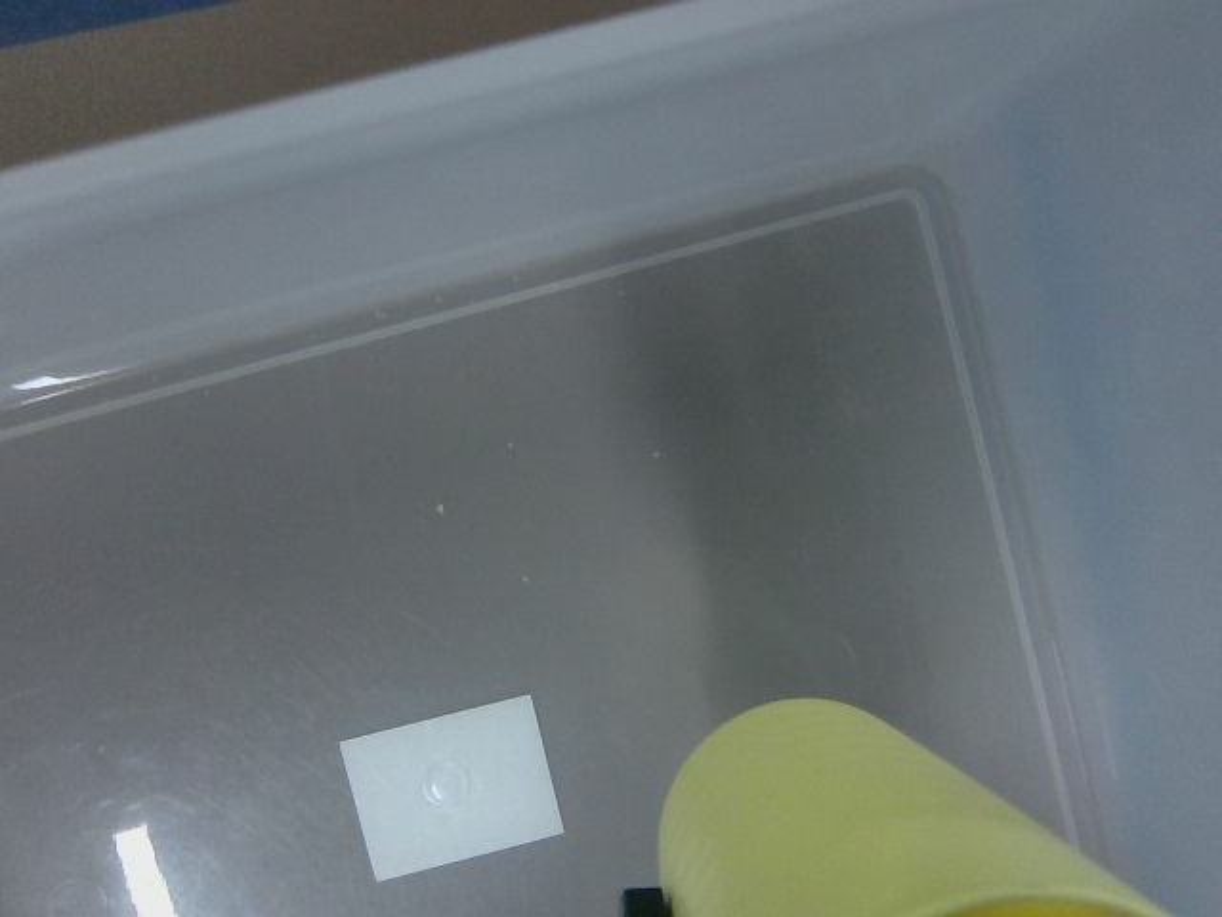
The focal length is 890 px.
Could a parallel gripper set to 80 millimeters close around the small white label?
1: No
2: Yes
Answer: 2
How far back from the lens is the small white label?
1: 206 millimeters
2: 94 millimeters
3: 995 millimeters
4: 453 millimeters
Answer: 1
